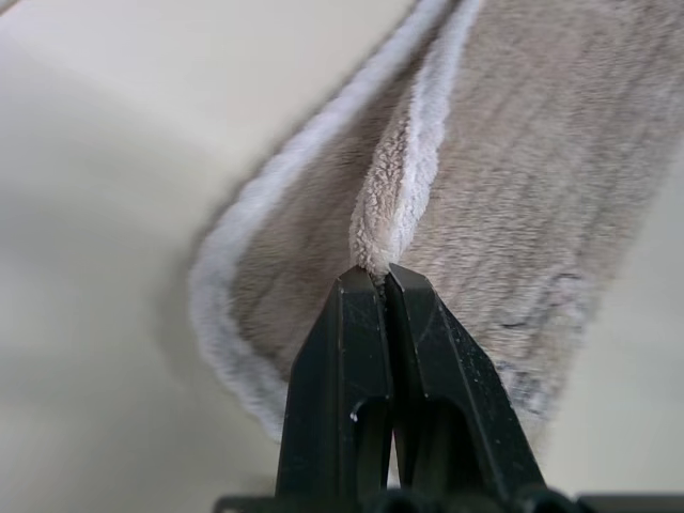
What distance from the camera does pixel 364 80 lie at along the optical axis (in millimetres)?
144

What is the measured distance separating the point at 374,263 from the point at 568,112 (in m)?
0.108

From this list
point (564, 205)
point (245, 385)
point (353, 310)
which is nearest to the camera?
point (353, 310)

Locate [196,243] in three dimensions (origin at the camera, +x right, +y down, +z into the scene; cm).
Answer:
(-4.1, -0.5, 12.2)

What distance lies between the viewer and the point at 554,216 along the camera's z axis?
0.448 ft

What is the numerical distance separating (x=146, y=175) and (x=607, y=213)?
0.152 meters

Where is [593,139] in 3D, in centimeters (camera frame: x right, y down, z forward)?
(9.1, -4.3, 14.9)

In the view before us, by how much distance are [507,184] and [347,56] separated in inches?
2.79

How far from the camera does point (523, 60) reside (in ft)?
0.493

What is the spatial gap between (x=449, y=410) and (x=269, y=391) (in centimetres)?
5.6

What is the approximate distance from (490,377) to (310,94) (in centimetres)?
11.2

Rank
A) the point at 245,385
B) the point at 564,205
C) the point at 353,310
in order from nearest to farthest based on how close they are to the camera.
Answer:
the point at 353,310 → the point at 245,385 → the point at 564,205

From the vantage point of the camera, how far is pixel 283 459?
58 millimetres

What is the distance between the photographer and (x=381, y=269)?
0.090 metres

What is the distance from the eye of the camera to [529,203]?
13.5cm

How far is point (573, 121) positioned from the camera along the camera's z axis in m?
0.148

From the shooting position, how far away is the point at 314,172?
0.132m

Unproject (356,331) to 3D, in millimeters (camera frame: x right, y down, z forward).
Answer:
(3, 12, 69)

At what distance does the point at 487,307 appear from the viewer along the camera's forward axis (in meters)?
0.123

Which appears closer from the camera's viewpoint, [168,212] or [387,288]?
[387,288]

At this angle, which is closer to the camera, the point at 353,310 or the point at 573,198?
the point at 353,310

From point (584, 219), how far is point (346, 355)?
11.4cm

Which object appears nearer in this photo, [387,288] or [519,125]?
[387,288]
